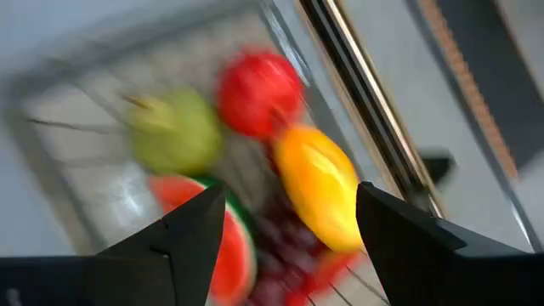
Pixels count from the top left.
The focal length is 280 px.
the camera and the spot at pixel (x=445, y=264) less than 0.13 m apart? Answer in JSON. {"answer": true}
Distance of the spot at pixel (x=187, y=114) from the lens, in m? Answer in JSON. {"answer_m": 0.230}
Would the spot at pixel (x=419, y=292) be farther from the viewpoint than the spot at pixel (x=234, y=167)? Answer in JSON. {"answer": false}
